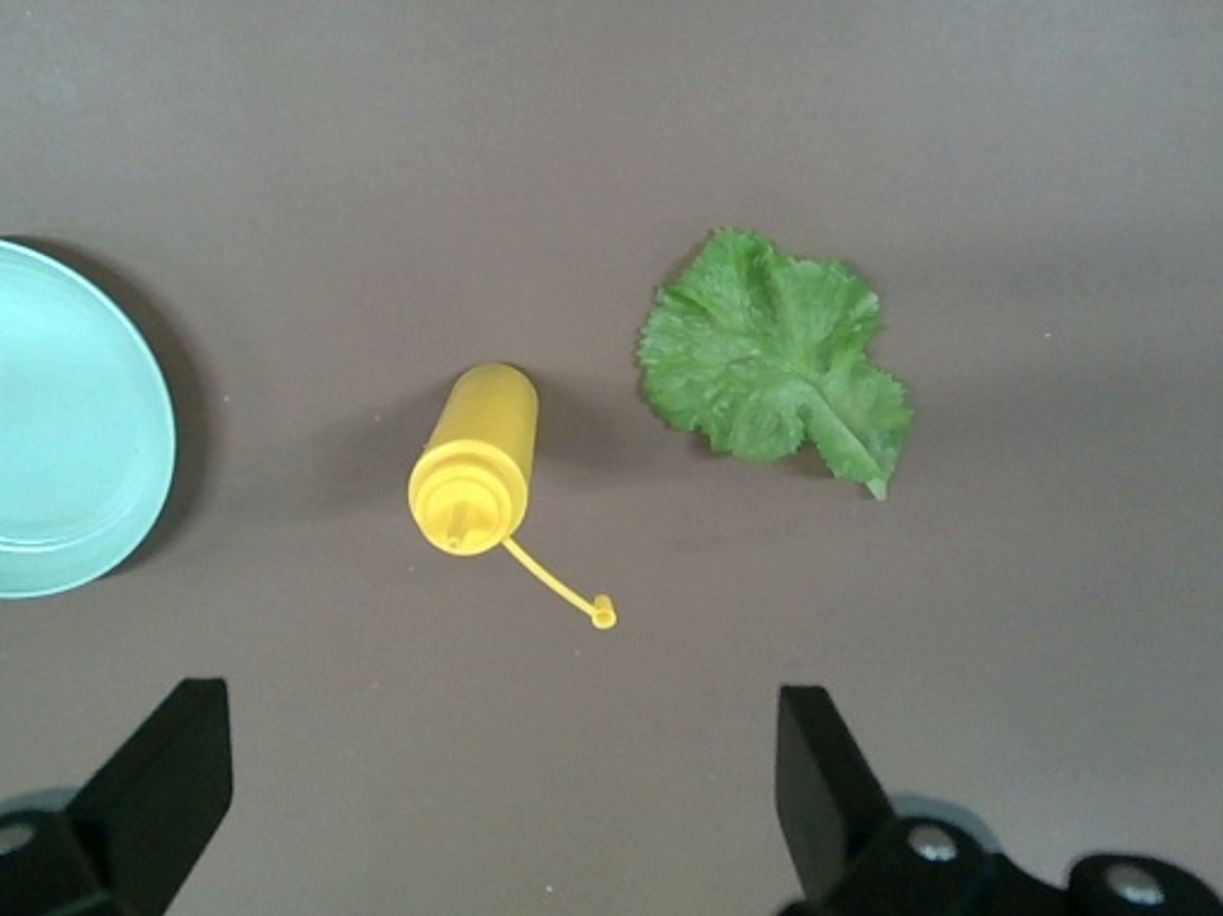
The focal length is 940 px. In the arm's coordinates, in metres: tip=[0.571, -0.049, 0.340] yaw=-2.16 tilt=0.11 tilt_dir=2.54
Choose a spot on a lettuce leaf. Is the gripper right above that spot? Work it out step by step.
Lettuce leaf: pixel (752, 349)
Going straight down, the gripper lands at: (547, 334)
Offset right in the picture: about 0.107 m
Offset up in the picture: about -0.008 m
Picture right, in the arm's axes = (cos(yaw), sin(yaw)) = (cos(-2.16), sin(-2.16)) = (-0.556, -0.831)
Picture up, in the arm's axes = (-sin(yaw), cos(yaw)) = (0.831, -0.556)
Move = offset right * picture right + offset up * picture up = 0.107 * (-0.556, -0.831) + (-0.008) * (0.831, -0.556) = (-0.066, -0.084) m
Goal = tip + move = (0.571, -0.049) + (-0.066, -0.084) = (0.505, -0.133) m
Length of the move = sqrt((-0.066)^2 + (-0.084)^2) = 0.107 m
Lined up (within 0.02 m)? 0.107 >= 0.02, so no
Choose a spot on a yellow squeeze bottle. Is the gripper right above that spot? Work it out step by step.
Yellow squeeze bottle: pixel (467, 489)
Going straight down, the gripper lands at: (547, 334)
Offset right in the picture: about -0.028 m
Offset up in the picture: about -0.031 m
Picture right, in the arm's axes = (cos(yaw), sin(yaw)) = (cos(-2.16), sin(-2.16)) = (-0.556, -0.831)
Picture up, in the arm's axes = (-sin(yaw), cos(yaw)) = (0.831, -0.556)
Move = offset right * picture right + offset up * picture up = -0.028 * (-0.556, -0.831) + (-0.031) * (0.831, -0.556) = (-0.010, 0.041) m
Goal = tip + move = (0.571, -0.049) + (-0.010, 0.041) = (0.561, -0.008) m
Length of the move = sqrt((-0.010)^2 + 0.041^2) = 0.042 m
Lined up (within 0.02 m)? 0.042 >= 0.02, so no
